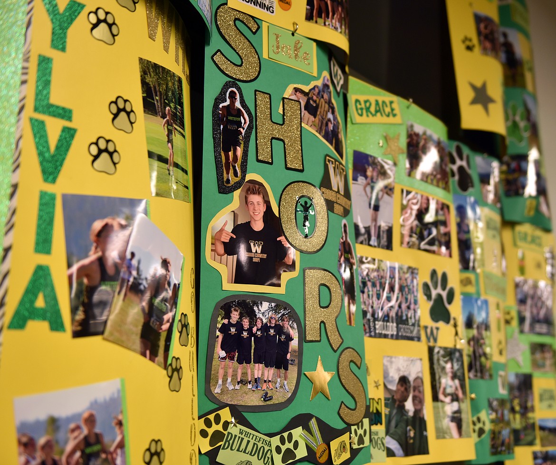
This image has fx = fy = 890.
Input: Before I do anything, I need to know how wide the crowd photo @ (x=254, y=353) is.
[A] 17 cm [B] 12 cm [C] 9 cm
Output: B
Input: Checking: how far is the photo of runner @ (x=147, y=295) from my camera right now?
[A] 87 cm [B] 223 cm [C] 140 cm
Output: A
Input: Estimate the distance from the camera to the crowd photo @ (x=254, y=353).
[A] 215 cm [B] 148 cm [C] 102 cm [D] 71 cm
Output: C
